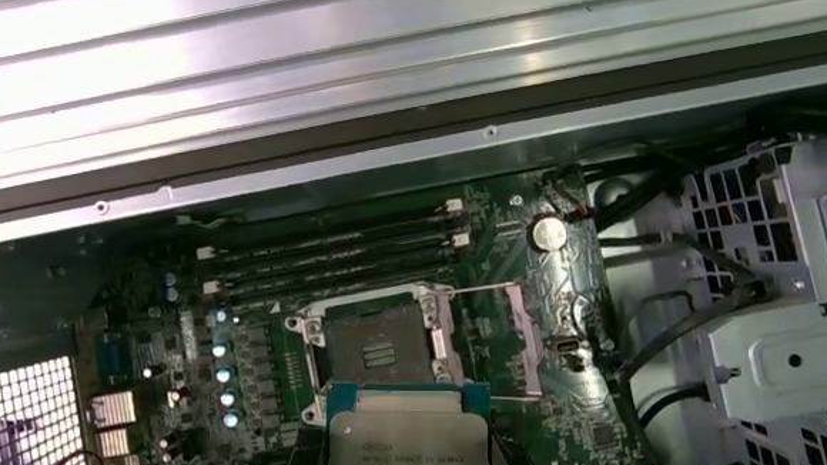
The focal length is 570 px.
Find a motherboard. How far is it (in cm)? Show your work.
Location: (231, 315)
Opposite edges: (90, 399), (615, 337)
Span in pixels = sqrt((615 - 90)^2 + (399 - 337)^2) = 529 px
True span ≈ 30.2 cm
Depth = focal length * true span / span in pixels = 570 * 30.2 / 529 = 32.5 cm
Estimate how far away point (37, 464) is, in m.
0.260
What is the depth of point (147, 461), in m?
0.325
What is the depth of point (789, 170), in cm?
26.2
